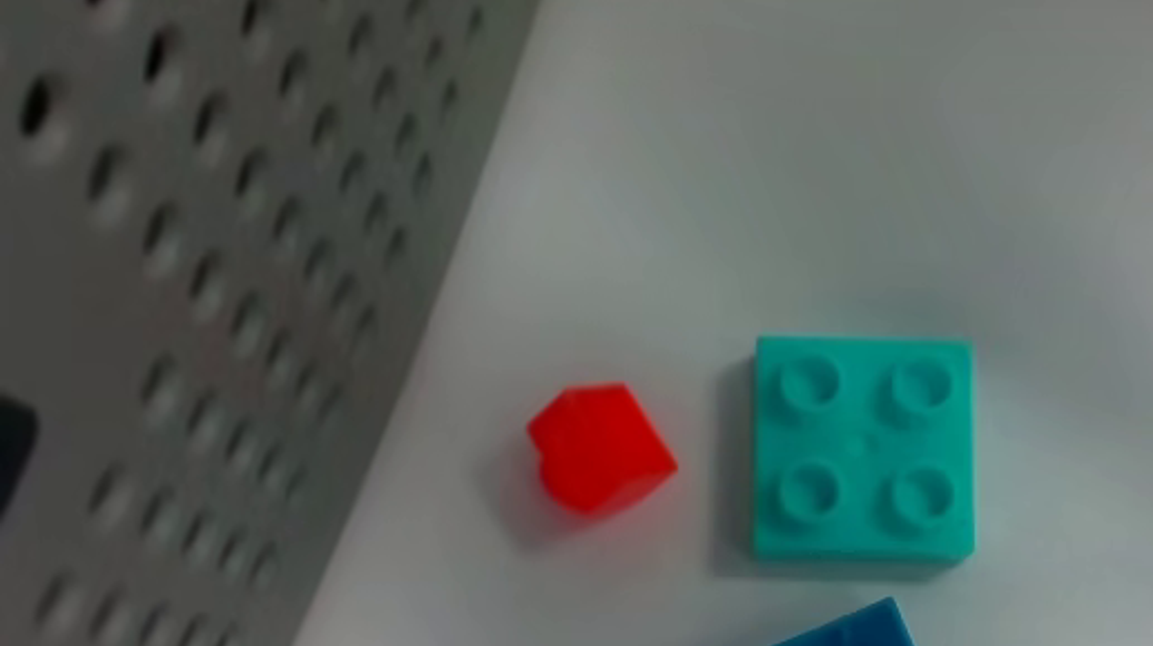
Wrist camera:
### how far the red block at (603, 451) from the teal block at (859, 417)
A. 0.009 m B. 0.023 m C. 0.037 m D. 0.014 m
C

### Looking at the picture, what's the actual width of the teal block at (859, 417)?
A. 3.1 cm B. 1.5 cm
A

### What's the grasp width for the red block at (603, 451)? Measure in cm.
1.8 cm

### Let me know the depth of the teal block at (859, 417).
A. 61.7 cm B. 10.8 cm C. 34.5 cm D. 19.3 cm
D

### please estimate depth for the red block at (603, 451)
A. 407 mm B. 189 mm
B

